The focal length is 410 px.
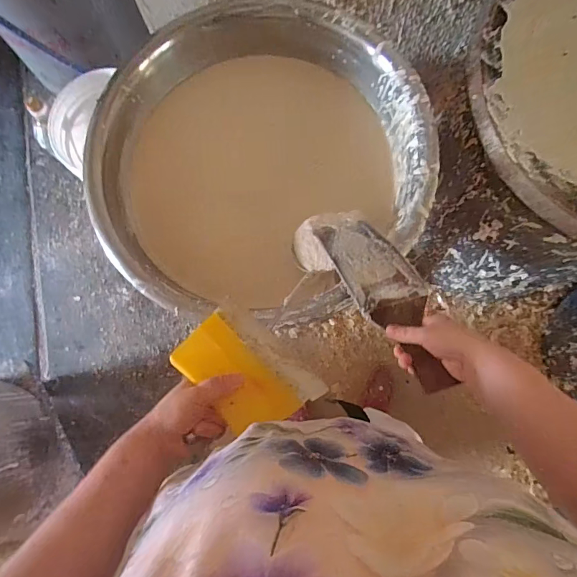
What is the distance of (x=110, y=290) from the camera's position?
1289 mm

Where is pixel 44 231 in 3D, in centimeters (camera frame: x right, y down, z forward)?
(-79.0, -18.2, 130.6)

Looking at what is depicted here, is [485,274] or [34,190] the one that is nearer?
[485,274]

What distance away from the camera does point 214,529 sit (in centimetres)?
23.0

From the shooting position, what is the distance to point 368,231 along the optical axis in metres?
0.652

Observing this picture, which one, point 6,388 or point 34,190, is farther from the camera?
point 34,190

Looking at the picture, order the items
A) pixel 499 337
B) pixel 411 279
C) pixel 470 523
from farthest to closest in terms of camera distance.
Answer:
1. pixel 499 337
2. pixel 411 279
3. pixel 470 523

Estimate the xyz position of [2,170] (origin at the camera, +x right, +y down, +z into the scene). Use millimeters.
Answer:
(-921, -378, 1305)

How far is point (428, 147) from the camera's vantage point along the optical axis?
664 mm

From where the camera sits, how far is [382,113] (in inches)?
29.74

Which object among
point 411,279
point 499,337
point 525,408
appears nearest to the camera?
point 525,408

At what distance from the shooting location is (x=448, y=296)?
1274mm

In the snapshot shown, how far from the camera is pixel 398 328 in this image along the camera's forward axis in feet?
1.773

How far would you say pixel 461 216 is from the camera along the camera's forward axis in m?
0.908

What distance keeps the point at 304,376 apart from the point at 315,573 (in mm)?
259

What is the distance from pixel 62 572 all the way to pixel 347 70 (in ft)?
2.727

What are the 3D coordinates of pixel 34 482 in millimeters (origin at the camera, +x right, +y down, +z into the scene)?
(-619, 474, 968)

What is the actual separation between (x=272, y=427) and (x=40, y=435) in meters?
0.946

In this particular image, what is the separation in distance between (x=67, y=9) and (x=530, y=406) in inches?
47.06

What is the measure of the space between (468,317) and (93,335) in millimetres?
1179

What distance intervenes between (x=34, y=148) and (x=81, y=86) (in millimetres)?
436

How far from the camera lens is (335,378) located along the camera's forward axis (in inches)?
50.21

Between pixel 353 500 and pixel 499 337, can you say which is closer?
pixel 353 500
